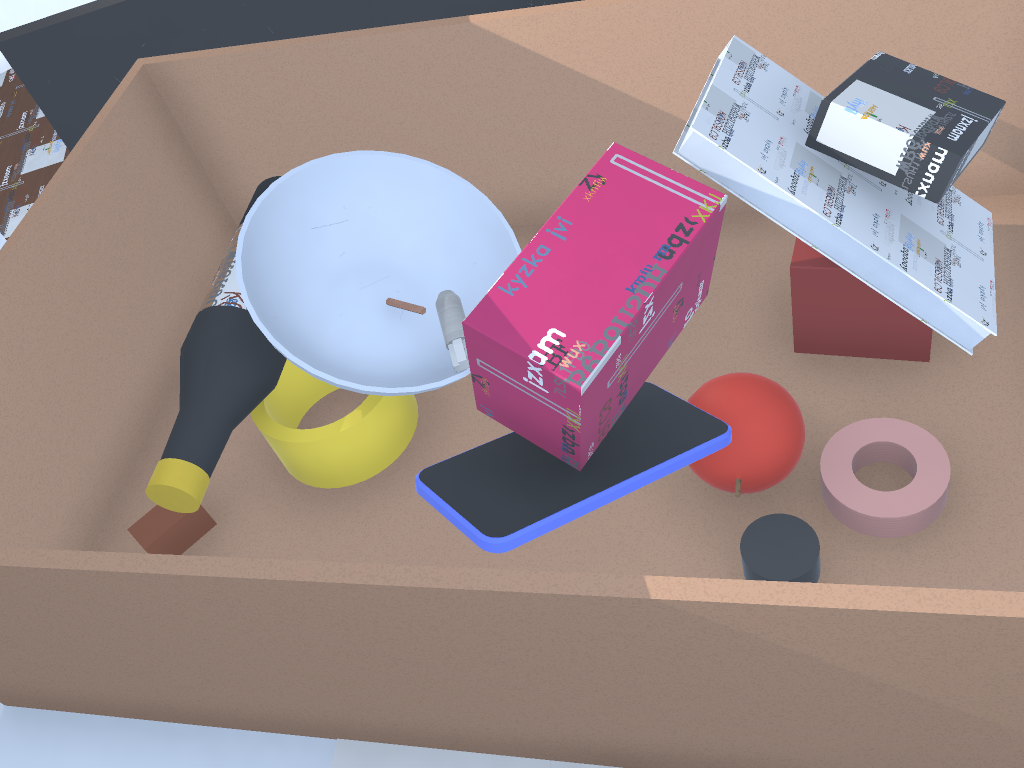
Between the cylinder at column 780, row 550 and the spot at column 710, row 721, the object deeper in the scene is the cylinder at column 780, row 550.
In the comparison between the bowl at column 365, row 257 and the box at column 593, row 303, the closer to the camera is the box.
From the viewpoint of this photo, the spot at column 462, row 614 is 380 mm away.
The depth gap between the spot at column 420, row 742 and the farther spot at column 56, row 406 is 115 mm.
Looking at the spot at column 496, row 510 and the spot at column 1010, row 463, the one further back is the spot at column 1010, row 463.
